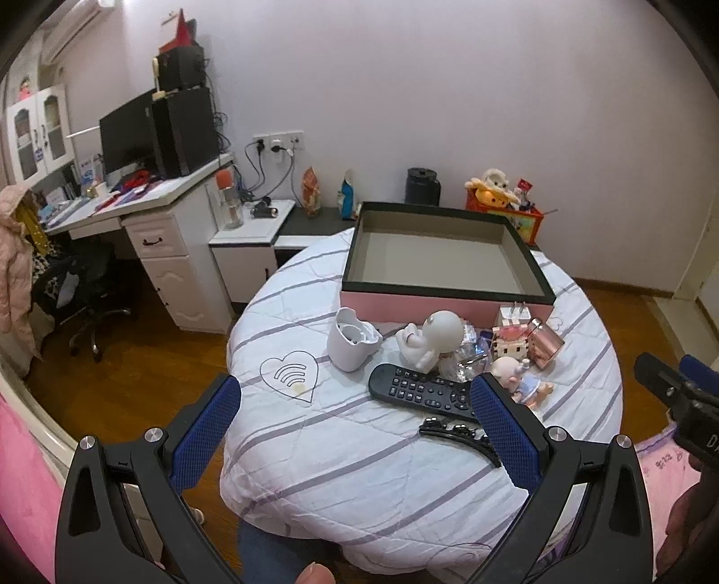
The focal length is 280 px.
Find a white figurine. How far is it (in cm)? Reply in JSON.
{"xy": [443, 331], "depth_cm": 26.1}
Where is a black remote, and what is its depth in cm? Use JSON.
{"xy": [398, 386], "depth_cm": 26.5}
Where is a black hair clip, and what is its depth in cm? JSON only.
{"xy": [460, 435], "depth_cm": 22.3}
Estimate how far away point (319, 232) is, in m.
1.12
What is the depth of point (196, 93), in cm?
77.7
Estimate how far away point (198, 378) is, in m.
1.06
